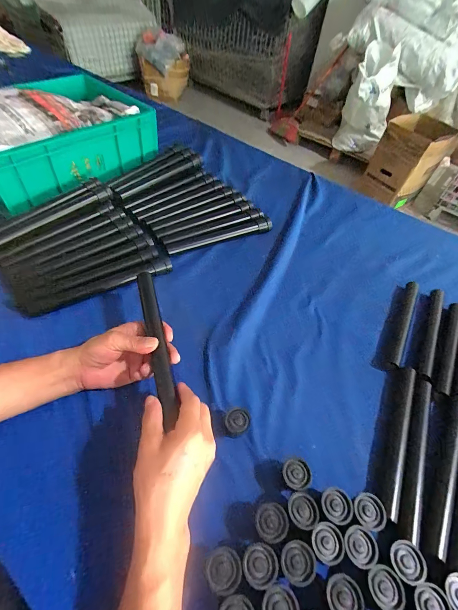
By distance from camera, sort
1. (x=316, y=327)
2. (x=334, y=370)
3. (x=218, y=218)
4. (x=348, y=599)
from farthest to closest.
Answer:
(x=218, y=218) → (x=316, y=327) → (x=334, y=370) → (x=348, y=599)

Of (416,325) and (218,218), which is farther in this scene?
(218,218)

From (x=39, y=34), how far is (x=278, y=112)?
5.662 feet

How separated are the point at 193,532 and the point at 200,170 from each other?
2.416ft

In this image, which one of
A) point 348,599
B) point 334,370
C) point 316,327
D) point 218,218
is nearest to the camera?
point 348,599

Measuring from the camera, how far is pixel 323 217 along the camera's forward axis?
73.1 centimetres

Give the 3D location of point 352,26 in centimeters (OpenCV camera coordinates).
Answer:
(86.6, -195.1, 204.6)

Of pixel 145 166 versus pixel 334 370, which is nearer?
pixel 334 370

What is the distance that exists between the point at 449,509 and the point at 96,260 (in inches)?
25.16

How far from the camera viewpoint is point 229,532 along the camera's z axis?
12.98 inches

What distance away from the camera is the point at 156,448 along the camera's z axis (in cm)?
29.7

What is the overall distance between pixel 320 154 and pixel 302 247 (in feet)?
7.080

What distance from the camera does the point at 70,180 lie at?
0.612 meters

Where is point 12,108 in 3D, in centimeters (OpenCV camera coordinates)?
(-41.5, -37.8, 56.0)

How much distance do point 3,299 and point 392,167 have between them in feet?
6.654

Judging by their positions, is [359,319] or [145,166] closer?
[359,319]

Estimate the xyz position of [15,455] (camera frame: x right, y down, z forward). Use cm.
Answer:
(-27.0, 19.0, 36.9)

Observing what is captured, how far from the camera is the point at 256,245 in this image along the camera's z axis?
63.4cm

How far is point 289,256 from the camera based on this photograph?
0.622 m

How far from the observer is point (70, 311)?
523mm

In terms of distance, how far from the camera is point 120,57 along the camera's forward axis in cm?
203.7

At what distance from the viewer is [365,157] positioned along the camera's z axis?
7.369 ft

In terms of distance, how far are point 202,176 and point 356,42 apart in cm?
220.8
